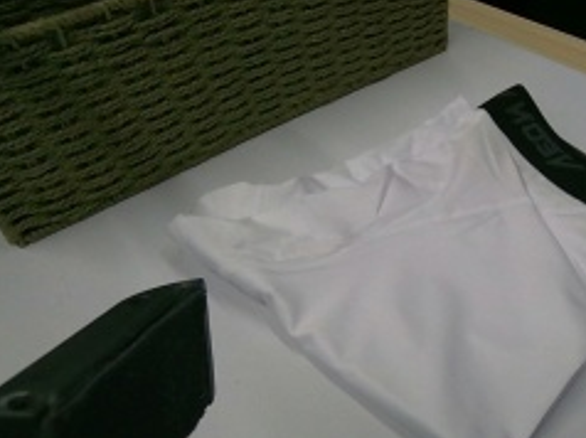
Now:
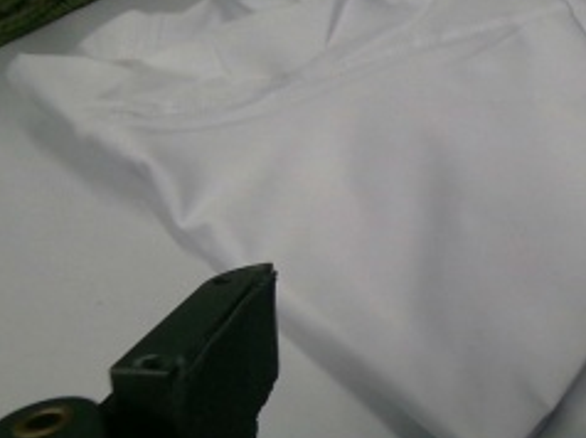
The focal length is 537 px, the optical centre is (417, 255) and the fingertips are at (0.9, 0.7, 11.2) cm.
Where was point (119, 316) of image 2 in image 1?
[253, 390]
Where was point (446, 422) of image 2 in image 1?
out of view
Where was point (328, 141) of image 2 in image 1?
[383, 283]
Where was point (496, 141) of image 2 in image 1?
[486, 287]
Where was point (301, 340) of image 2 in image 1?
[374, 410]
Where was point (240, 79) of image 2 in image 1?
[321, 237]
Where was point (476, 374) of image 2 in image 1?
[480, 428]
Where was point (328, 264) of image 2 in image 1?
[389, 362]
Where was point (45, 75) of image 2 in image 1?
[196, 230]
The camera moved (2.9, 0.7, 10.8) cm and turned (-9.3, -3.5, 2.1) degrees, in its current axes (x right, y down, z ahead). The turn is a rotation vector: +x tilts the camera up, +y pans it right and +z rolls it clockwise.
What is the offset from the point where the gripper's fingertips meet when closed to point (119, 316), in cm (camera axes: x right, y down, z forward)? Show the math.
In image 1: (253, 390)
Lens distortion: small
Without the rotation = (253, 390) rotated by (9.3, 3.5, -2.1) degrees = (295, 304)
Parallax in x = 295 − 119 = 176 px
Pixels from centre = 295 − 417 = -122 px
Depth = (focal length × move right − pixels from centre × move ahead) ÷ parallax = (537 × 2.9 − (-122) × 10.8) ÷ 176 = (1557.3 − (-1317.6)) ÷ 176 = 2874.9 ÷ 176 = 16.3 cm
Right of the camera = (x − centre x) × depth ÷ focal length = (119 − 417) × 16.3 ÷ 537 = -9.0 cm
Down from the camera = (y − centre y) × depth ÷ focal length = (316 − 255) × 16.3 ÷ 537 = 1.9 cm
From the fingertips = (right, down, depth) − fingertips = (-9.0, 1.9, 16.3) − (0.9, 0.7, 11.2) = (-9.9, 1.2, 5.1) cm
Would the fingertips close on that exact spot? no
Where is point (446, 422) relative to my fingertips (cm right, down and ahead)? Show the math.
In image 1: out of view, so can't triangulate
Estimated depth ≈ 12.2 cm
Right of the camera = (x − centre x) × depth ÷ focal length = (446 − 417) × 12.2 ÷ 537 = 0.7 cm
Down from the camera = (y − centre y) × depth ÷ focal length = (422 − 255) × 12.2 ÷ 537 = 3.8 cm
From the fingertips = (right, down, depth) − fingertips = (0.7, 3.8, 12.2) − (0.9, 0.7, 11.2) = (-0.2, 3.1, 1.0) cm
Would the fingertips close on that exact spot? no
